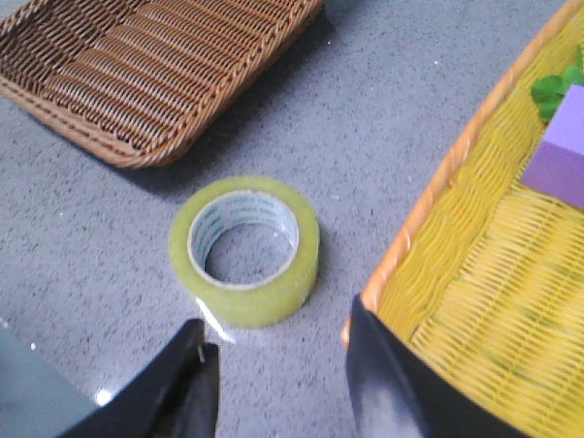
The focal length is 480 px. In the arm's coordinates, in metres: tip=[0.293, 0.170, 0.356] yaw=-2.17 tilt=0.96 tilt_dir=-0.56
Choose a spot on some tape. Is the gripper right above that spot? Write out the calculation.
Tape: pixel (231, 202)
Going straight down, the gripper lands: below the picture
Gap right in the picture ≈ -0.048 m
Gap up in the picture ≈ 0.182 m
Picture right, in the arm's axes = (cos(yaw), sin(yaw)) = (cos(-2.17), sin(-2.17)) = (-0.564, -0.826)
Picture up, in the arm's axes = (-sin(yaw), cos(yaw)) = (0.826, -0.564)
Move = gap right × picture right + gap up × picture up = -0.048 × (-0.564, -0.826) + 0.182 × (0.826, -0.564) = (0.177, -0.063) m
Target = tip + move = (0.293, 0.170) + (0.177, -0.063) = (0.470, 0.107) m
Length of the move = √(0.177² + (-0.063)²) = 0.188 m
Lined up (within 0.02 m)? 0.188 ≥ 0.02, so no
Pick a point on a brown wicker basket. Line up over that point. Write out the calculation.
Brown wicker basket: pixel (128, 76)
Going straight down, the gripper lands: below the picture
Gap right in the picture ≈ -0.161 m
Gap up in the picture ≈ 0.356 m
Picture right, in the arm's axes = (cos(yaw), sin(yaw)) = (cos(-2.17), sin(-2.17)) = (-0.564, -0.826)
Picture up, in the arm's axes = (-sin(yaw), cos(yaw)) = (0.826, -0.564)
Move = gap right × picture right + gap up × picture up = -0.161 × (-0.564, -0.826) + 0.356 × (0.826, -0.564) = (0.385, -0.068) m
Target = tip + move = (0.293, 0.170) + (0.385, -0.068) = (0.678, 0.102) m
Length of the move = √(0.385² + (-0.068)²) = 0.391 m
Lined up before the move (within 0.02 m)? 0.391 ≥ 0.02, so no
